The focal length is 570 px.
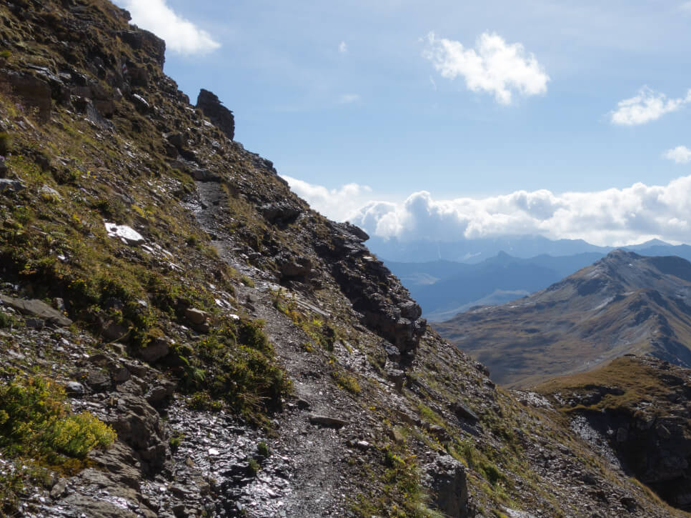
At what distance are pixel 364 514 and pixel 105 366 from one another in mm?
8247

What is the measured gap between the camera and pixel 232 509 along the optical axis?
48.4 ft

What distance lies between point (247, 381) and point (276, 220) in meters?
31.1

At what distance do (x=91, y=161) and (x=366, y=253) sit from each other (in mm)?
30028

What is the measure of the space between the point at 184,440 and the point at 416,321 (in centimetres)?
3869

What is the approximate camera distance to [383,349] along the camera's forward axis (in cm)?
4226

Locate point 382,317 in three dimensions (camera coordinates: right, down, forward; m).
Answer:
(3.30, 5.05, 48.02)

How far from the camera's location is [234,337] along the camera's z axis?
21787mm

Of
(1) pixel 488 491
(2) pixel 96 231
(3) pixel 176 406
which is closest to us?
(3) pixel 176 406

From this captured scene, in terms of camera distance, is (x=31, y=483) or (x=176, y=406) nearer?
(x=31, y=483)

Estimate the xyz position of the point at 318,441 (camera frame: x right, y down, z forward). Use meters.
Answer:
(-0.86, 6.19, 19.01)

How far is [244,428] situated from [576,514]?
3055 centimetres

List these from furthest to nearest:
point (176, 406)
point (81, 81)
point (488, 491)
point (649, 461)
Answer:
point (649, 461), point (81, 81), point (488, 491), point (176, 406)

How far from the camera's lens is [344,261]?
5254 centimetres

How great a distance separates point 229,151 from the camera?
187 ft

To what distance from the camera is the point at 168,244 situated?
27.3 metres

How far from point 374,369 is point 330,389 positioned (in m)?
11.1

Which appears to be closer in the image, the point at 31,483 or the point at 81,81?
the point at 31,483

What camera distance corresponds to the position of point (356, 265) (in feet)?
174

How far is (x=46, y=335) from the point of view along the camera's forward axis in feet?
51.3

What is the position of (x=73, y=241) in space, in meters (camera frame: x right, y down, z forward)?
(-8.71, -0.49, 19.76)

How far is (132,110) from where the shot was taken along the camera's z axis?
4486 centimetres

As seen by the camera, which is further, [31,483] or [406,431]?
[406,431]
